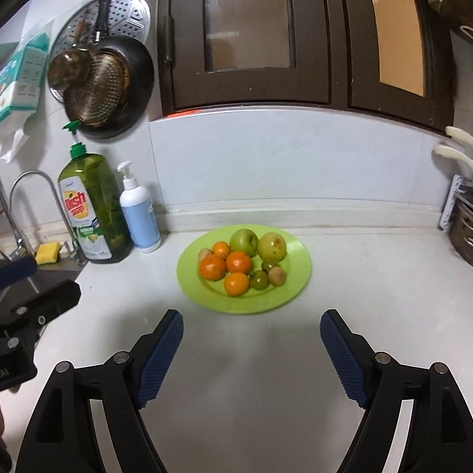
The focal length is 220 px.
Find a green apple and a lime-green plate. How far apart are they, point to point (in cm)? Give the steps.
Green apple: pixel (243, 240), depth ~ 36.7 cm
Lime-green plate: pixel (211, 294), depth ~ 31.9 cm
Gap across the image ~ 9.3 cm
Depth gap = 36.7 - 31.9 = 4.8 cm
Distance = sqrt(gap across the image**2 + depth gap**2) = sqrt(9.3**2 + 4.8**2) = 10.5 cm
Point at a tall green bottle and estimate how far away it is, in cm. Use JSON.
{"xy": [89, 189], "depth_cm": 30.5}
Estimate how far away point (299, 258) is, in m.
0.371
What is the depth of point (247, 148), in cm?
39.5
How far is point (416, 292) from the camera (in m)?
0.306
